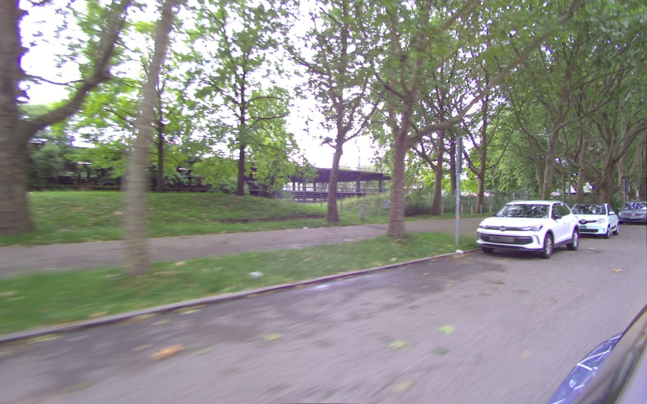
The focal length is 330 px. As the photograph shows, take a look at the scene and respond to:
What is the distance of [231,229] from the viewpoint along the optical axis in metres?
13.2

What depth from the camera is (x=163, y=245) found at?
31.8ft

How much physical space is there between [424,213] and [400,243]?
1506cm

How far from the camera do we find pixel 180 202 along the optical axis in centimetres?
1741

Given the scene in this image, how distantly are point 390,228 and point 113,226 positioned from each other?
33.9 feet

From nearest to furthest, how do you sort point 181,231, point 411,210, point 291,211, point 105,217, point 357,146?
point 181,231
point 105,217
point 291,211
point 411,210
point 357,146

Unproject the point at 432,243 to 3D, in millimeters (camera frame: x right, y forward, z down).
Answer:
(3659, 10845, 1409)

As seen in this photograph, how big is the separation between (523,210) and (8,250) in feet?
49.2

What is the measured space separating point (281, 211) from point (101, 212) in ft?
27.9

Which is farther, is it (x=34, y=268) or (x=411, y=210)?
(x=411, y=210)

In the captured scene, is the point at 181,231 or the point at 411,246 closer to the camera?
the point at 411,246

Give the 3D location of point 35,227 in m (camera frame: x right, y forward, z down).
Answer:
(-8.81, 10.38, 0.88)

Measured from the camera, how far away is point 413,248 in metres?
10.1

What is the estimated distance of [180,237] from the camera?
1110 cm

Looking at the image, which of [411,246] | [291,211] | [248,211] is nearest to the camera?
[411,246]

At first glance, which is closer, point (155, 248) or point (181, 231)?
point (155, 248)

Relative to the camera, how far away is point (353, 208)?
26.3 metres

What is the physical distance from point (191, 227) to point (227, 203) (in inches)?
236

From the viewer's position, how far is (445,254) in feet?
31.4

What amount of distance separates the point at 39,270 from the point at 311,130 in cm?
1940

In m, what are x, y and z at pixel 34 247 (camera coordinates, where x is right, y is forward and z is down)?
(-7.48, 8.77, 1.24)

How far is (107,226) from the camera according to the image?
12.6m

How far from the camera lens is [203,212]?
1650 centimetres
